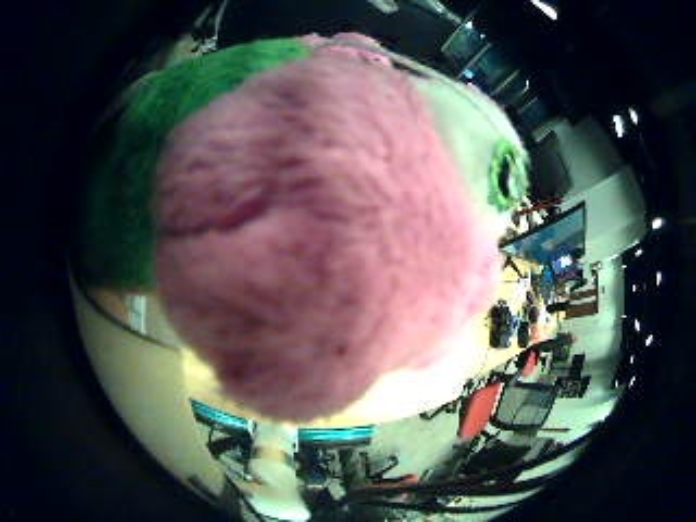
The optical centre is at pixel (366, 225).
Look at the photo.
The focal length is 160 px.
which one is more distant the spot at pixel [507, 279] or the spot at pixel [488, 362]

The spot at pixel [507, 279].

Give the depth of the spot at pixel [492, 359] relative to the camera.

Approximately 49.6 centimeters.

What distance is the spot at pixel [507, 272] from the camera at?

Approximately 69.1 centimeters.

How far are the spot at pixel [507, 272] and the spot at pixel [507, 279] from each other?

Approximately 3.8 centimeters.

